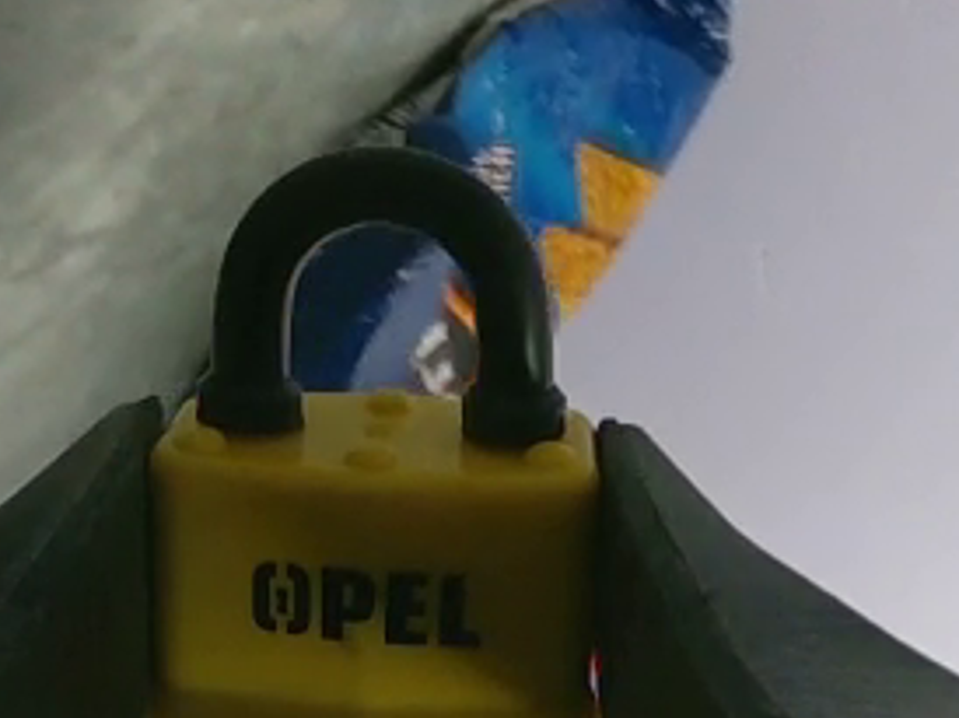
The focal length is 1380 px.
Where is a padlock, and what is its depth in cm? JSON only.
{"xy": [372, 639], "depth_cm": 12.6}
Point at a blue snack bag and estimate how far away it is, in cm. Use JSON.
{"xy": [575, 92], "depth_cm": 48.3}
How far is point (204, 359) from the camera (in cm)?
38.2
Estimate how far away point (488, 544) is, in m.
0.126
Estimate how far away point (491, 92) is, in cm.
44.2
